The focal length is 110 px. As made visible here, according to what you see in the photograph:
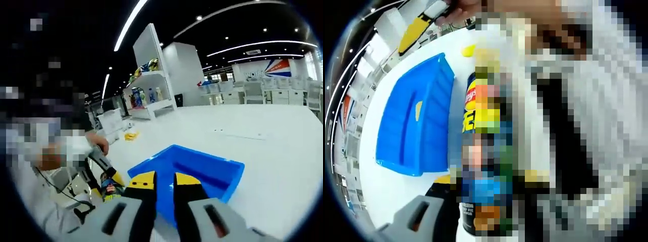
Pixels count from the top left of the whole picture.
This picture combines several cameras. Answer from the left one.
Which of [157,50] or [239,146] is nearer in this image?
[239,146]

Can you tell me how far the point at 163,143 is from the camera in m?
0.532

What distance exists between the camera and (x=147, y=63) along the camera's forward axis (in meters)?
1.154

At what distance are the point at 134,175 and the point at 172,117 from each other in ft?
2.578

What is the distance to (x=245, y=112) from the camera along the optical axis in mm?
595

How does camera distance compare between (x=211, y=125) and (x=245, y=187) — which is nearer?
(x=245, y=187)

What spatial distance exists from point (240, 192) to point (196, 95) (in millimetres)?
2815

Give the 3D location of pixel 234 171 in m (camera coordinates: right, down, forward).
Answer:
(0.141, 0.106, 0.172)

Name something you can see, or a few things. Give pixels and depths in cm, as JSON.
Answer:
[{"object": "table edge stand white shelves", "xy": [149, 96], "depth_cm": 151.9}, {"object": "blue box", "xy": [202, 169], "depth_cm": 25.0}]

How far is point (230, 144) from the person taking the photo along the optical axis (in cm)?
34.4

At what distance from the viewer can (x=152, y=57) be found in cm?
126.1

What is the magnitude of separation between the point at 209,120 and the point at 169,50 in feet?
9.823

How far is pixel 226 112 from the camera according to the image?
718 mm

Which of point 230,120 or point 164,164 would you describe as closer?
point 164,164

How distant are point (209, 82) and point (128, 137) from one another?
245.4 cm

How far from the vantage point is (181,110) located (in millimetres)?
1254

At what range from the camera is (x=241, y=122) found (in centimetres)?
48.4

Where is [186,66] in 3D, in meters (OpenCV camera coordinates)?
(0.565, -1.616, 2.796)
